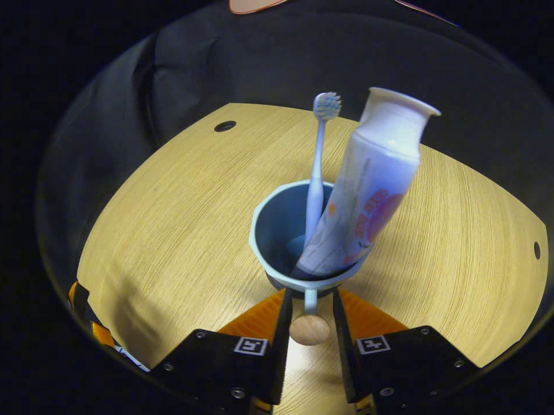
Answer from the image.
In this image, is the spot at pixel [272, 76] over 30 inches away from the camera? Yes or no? no
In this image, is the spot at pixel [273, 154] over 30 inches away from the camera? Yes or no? no
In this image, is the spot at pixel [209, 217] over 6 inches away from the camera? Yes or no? yes
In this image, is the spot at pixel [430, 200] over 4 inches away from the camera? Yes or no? yes
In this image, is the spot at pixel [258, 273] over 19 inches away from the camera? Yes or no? no
